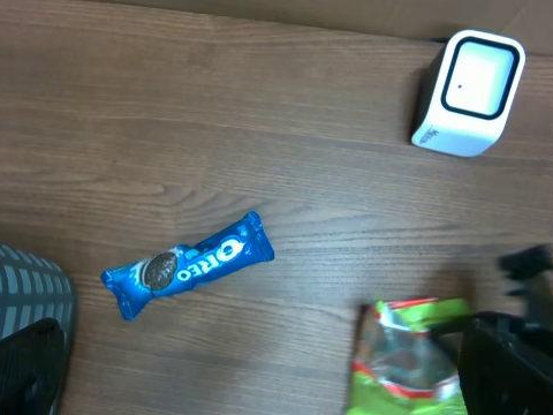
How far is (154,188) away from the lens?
46.5 centimetres

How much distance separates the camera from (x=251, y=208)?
46.7 centimetres

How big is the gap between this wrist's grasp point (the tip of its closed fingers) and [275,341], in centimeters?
36.6

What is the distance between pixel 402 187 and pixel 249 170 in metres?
0.196

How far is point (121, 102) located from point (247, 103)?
0.546 ft

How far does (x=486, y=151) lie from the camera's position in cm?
50.0

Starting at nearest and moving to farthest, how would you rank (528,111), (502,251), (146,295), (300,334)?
1. (146,295)
2. (300,334)
3. (502,251)
4. (528,111)

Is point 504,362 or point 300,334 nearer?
point 504,362

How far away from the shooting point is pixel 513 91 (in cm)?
43.3

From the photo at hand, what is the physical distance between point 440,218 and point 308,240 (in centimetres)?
16.9

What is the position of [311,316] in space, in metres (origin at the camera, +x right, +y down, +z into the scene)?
(0.041, 0.129, 0.447)

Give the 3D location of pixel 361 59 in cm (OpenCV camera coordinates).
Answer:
(11.5, -20.2, 51.6)

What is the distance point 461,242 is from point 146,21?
51.1 cm

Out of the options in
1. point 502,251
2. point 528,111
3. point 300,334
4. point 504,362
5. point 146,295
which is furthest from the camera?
point 528,111

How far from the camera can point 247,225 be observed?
0.438 metres

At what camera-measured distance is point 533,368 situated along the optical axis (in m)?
0.071

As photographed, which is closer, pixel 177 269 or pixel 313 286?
pixel 177 269

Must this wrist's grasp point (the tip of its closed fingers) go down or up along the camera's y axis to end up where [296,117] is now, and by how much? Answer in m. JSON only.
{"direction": "up", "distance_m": 0.153}

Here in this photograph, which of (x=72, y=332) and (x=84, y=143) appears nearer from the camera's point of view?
(x=72, y=332)

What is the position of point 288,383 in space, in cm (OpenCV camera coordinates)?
(1.3, 20.3, 43.1)

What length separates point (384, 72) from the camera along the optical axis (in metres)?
0.514

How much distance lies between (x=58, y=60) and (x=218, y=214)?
30.8cm

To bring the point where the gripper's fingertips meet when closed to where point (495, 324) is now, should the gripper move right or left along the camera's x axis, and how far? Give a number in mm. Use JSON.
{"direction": "right", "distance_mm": 202}

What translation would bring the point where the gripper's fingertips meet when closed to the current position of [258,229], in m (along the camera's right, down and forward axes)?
(-0.016, -0.008, 0.346)

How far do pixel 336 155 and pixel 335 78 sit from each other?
0.108 metres

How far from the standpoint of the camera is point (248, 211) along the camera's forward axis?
46.6cm

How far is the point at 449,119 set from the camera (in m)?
0.437
